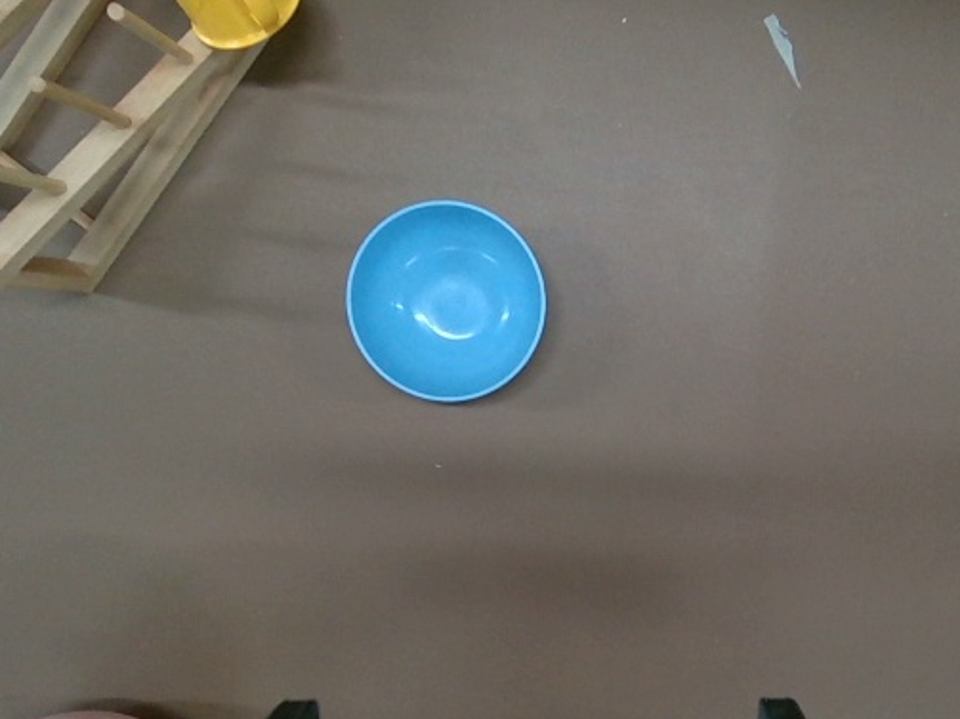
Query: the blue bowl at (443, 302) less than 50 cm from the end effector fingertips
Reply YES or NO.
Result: YES
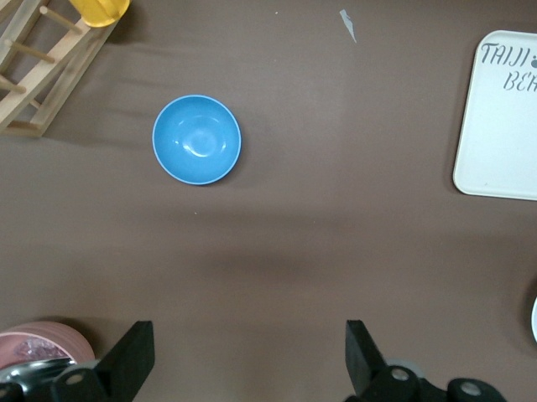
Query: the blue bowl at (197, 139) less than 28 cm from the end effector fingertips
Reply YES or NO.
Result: NO
